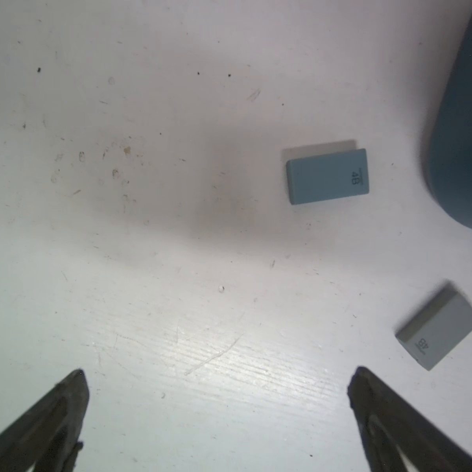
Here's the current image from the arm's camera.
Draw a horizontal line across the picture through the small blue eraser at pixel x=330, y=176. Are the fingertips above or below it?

In the picture, the fingertips are below the small blue eraser at pixel x=330, y=176.

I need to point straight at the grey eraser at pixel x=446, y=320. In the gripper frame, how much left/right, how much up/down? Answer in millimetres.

The gripper should go 137 millimetres right and 29 millimetres down.

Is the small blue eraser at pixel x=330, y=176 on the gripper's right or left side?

Right, no doubt.

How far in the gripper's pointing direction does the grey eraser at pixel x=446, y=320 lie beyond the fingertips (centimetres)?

5.9 centimetres along the approach axis.

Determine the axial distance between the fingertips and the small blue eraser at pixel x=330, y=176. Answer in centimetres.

8.7 centimetres along the approach axis.

